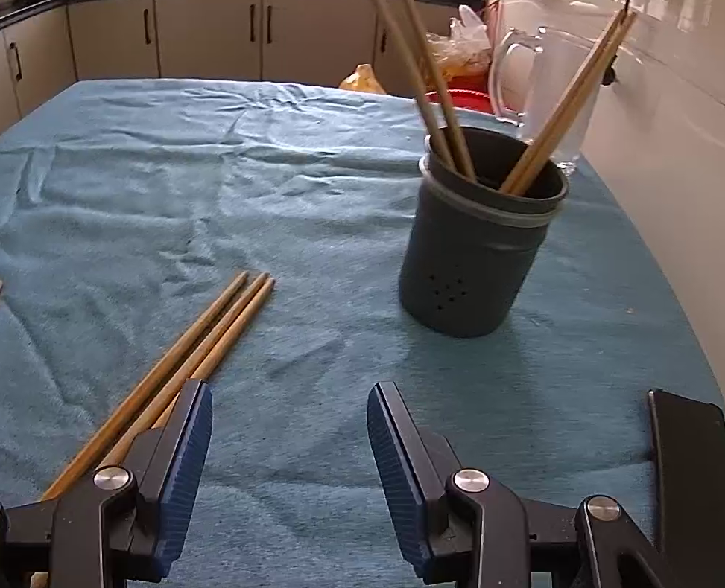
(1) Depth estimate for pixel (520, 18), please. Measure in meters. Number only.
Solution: 0.950
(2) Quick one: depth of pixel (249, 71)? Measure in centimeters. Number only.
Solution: 136.5
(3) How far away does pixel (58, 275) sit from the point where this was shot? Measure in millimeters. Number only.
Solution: 251
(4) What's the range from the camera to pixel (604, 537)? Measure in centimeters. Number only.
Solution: 6.5
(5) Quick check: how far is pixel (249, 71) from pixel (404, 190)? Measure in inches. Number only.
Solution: 49.1
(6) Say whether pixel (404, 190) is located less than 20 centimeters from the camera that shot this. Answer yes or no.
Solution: No.
